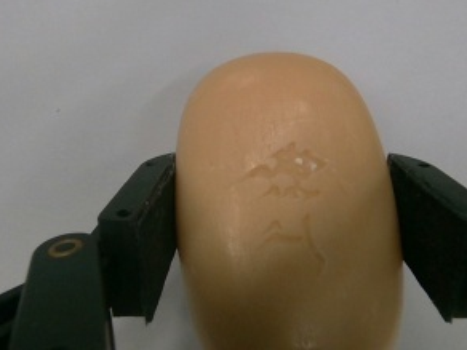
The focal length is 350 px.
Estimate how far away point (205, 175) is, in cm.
8.2
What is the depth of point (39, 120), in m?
0.129
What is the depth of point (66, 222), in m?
0.119
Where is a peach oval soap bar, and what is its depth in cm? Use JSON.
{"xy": [287, 219], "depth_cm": 7.6}
